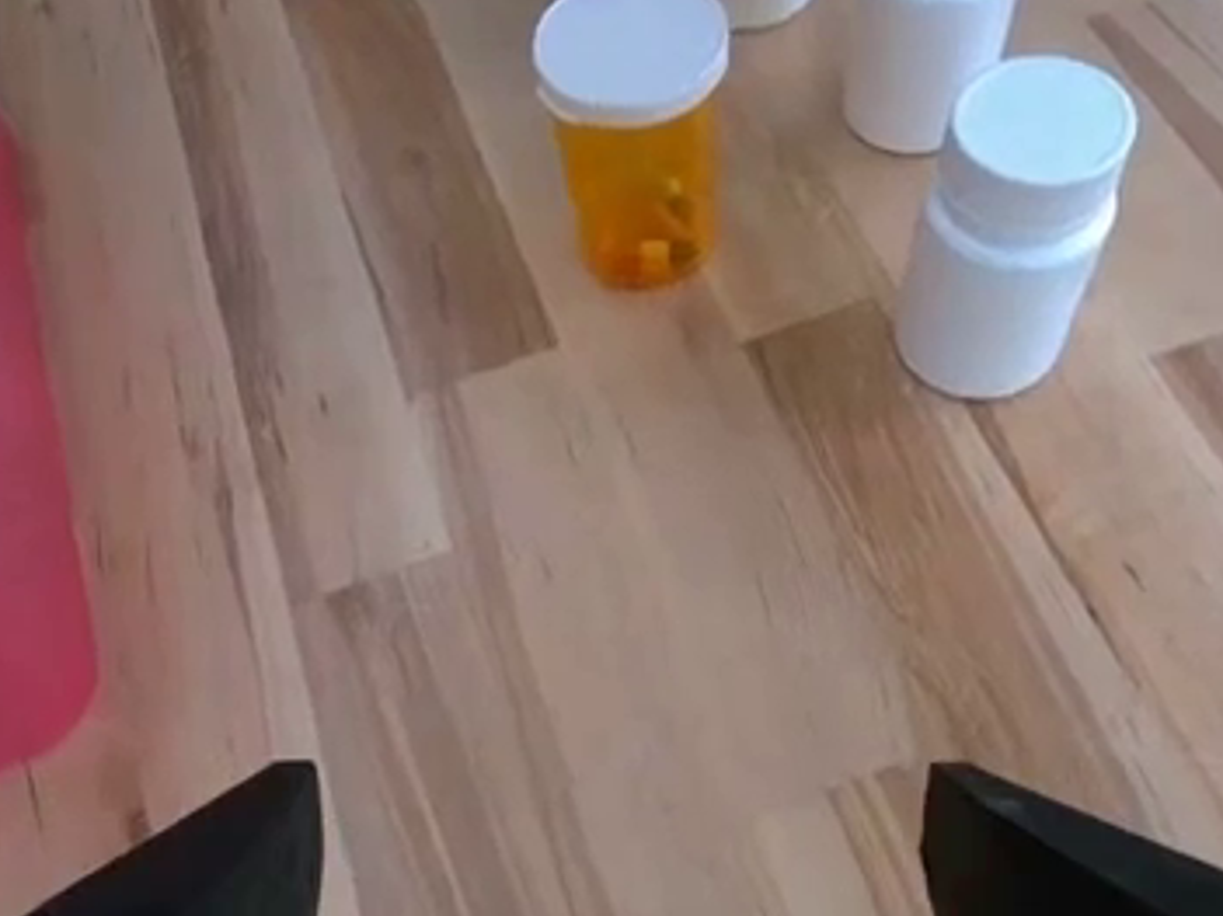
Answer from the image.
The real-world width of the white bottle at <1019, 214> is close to 3.7 cm.
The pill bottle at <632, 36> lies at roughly 25.7 cm from the camera.
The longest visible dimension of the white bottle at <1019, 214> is 7.5 cm.
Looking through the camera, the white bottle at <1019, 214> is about 22.7 cm away.
